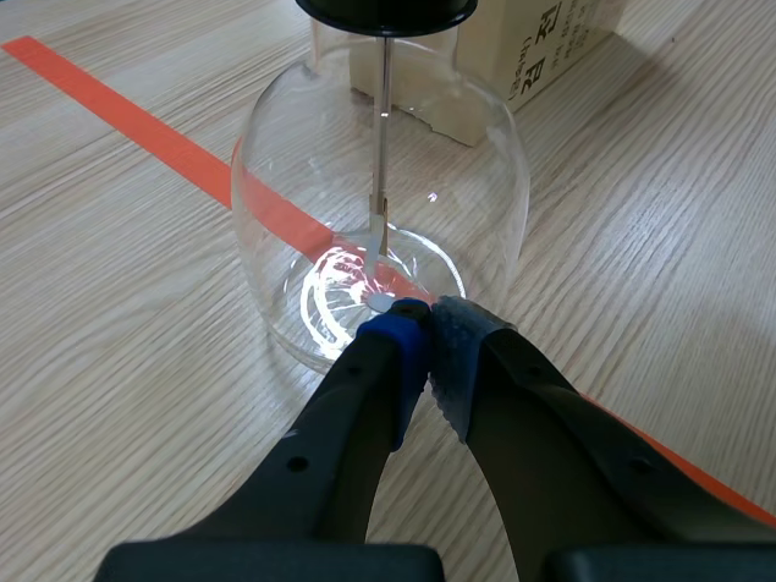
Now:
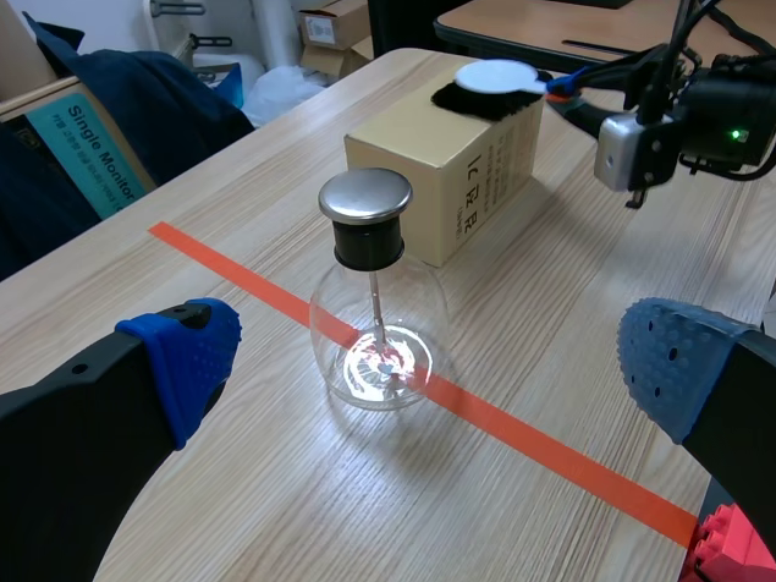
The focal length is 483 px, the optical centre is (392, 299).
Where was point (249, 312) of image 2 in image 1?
[147, 184]
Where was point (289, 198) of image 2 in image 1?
[240, 25]
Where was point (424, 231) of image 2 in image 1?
[463, 72]
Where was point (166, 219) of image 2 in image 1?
[36, 34]
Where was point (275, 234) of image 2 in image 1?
[211, 71]
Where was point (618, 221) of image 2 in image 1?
[757, 107]
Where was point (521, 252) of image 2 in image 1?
[607, 135]
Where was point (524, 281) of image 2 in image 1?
[617, 180]
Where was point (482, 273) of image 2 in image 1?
[546, 159]
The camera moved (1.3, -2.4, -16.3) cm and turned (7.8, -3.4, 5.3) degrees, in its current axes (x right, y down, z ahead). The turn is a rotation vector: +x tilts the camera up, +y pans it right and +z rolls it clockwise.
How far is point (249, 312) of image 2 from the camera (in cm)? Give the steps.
In image 1: (147, 184)
Lens distortion: small
Corrected for the turn = (147, 184) rotated by (-7.8, 3.4, -5.3) degrees = (180, 274)
Disparity in x = 180 − 249 = -69 px
Pixels from centre = 180 − 392 = -212 px
Depth = (focal length × move right − pixels from centre × move ahead) / disparity = (483 × 1.3 − (-212) × (-16.3)) / (-69) = (627.9 − 3455.6) / (-69) = -2827.7 / (-69) = 41.0 cm
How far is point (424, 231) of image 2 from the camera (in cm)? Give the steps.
In image 1: (463, 72)
Lens distortion: small
Corrected for the turn = (463, 72) rotated by (-7.8, 3.4, -5.3) degrees = (471, 140)
Disparity in y = 140 − 231 = -91 px
Pixels from centre = 140 − 299 = -159 px
Depth = (focal length × move down − pixels from centre × move ahead) / disparity = (483 × (-2.4) − (-159) × (-16.3)) / (-91) = (-1159.2 − 2591.7) / (-91) = -3750.9 / (-91) = 41.2 cm
